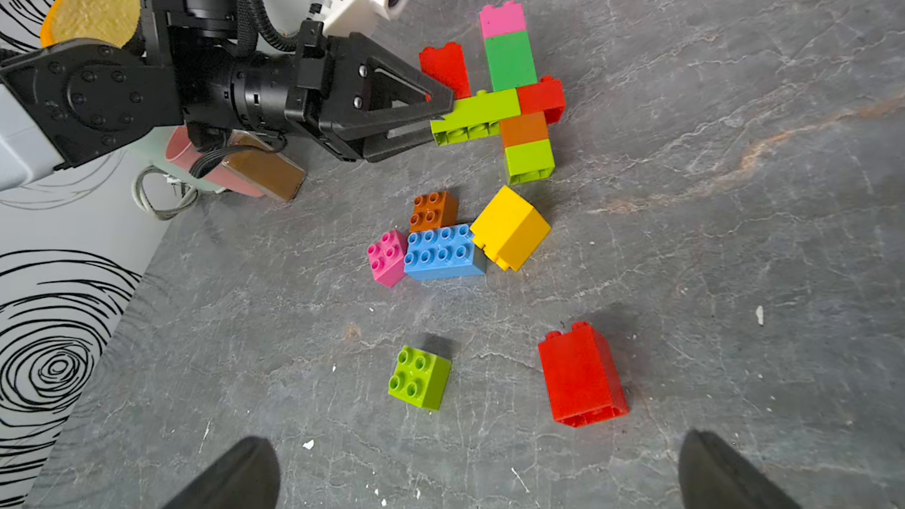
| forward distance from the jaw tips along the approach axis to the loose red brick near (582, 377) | 99 mm |
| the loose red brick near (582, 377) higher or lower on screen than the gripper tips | higher |
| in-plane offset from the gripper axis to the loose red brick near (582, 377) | right: 52 mm / down: 82 mm |
